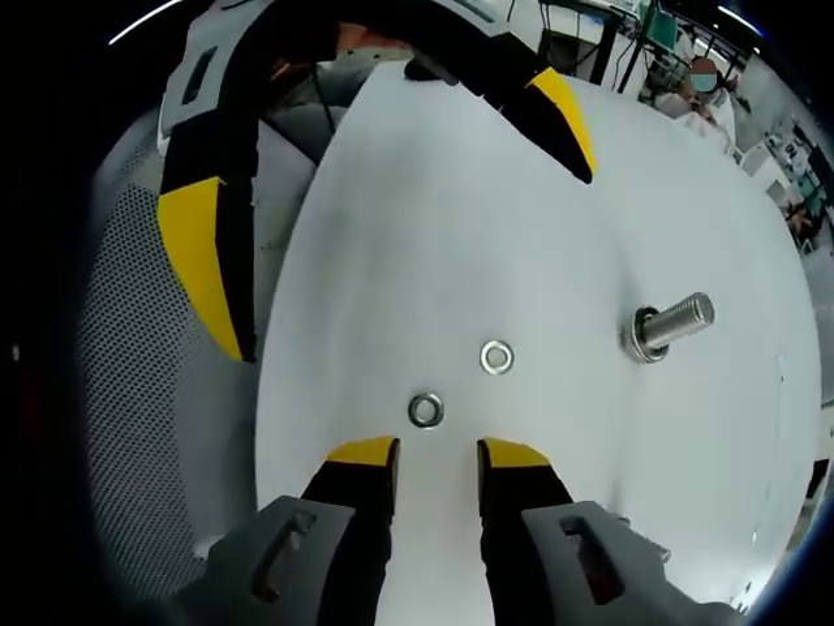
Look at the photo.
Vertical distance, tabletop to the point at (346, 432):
0.00 m
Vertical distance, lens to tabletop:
0.15 m
